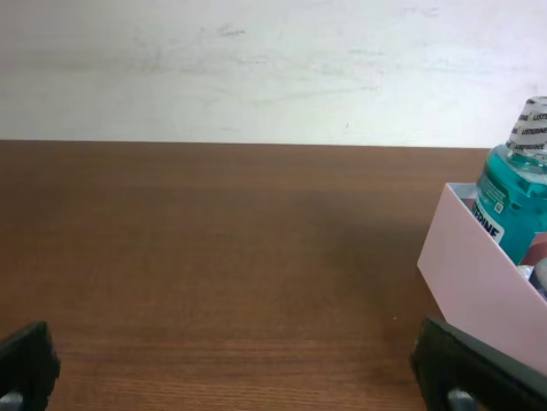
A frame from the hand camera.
Lateral offset direction of the bottle at (521, 196) relative to the TCP: left or right?
Answer:
right
After going 270 mm forward, am I still short of the bottle at (521, 196)?
Answer:
No.
